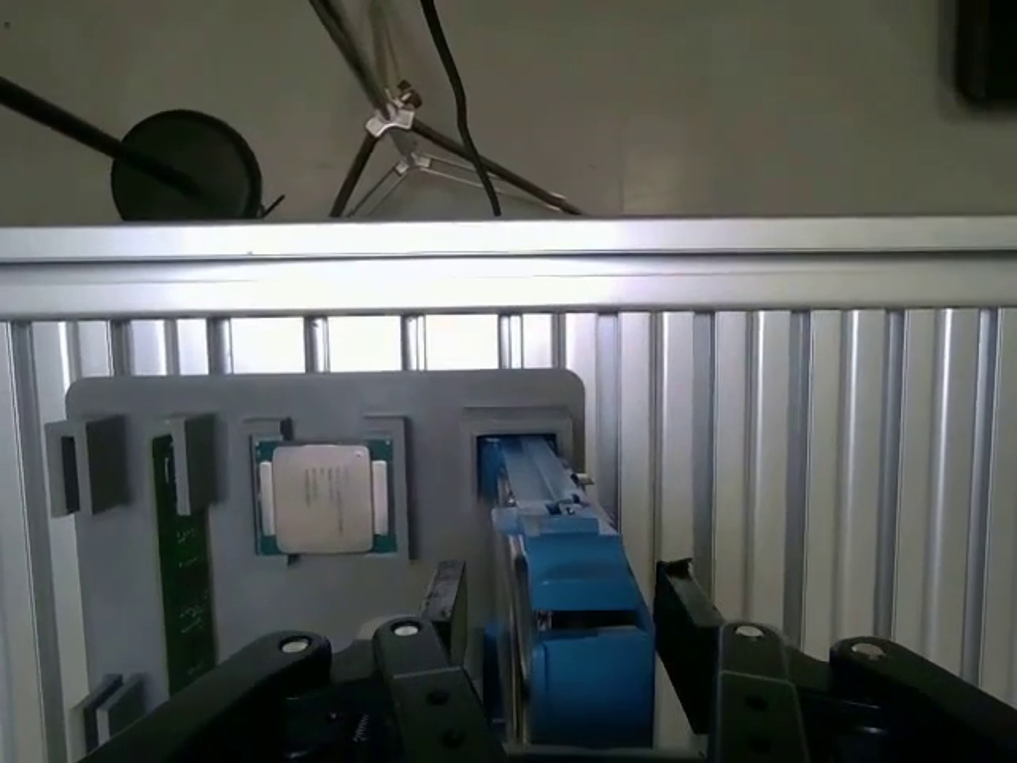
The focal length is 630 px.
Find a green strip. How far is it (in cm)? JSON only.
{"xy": [185, 568], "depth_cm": 24.1}
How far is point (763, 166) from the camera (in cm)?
106.4
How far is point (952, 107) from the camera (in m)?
1.072
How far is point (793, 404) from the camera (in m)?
0.263
